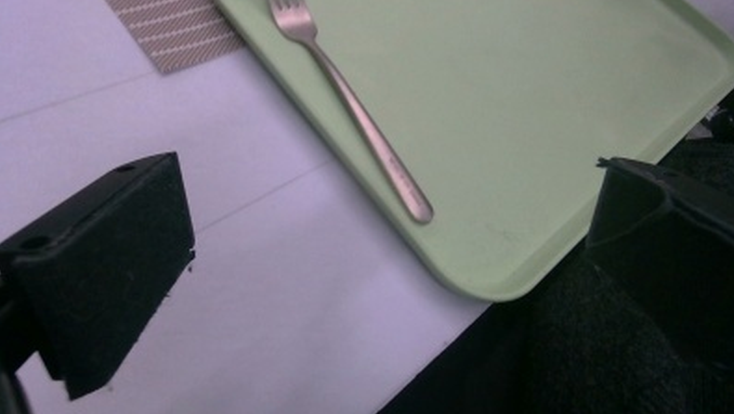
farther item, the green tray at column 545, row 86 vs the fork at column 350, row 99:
The green tray
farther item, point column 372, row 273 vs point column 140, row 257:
Point column 372, row 273
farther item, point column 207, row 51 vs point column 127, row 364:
Point column 207, row 51
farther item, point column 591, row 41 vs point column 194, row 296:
Point column 591, row 41
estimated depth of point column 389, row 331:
7.0 inches
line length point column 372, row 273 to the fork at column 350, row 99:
3.9 inches
